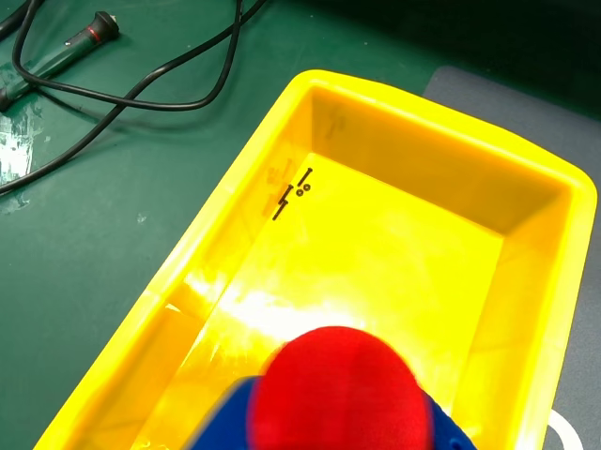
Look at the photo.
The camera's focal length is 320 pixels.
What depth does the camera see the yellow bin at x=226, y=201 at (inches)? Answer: 5.8 inches
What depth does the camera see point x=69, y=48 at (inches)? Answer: 9.1 inches
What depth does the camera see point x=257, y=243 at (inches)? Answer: 7.5 inches
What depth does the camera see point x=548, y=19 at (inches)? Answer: 9.7 inches
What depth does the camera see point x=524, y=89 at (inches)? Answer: 8.7 inches
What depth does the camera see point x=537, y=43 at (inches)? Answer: 9.4 inches
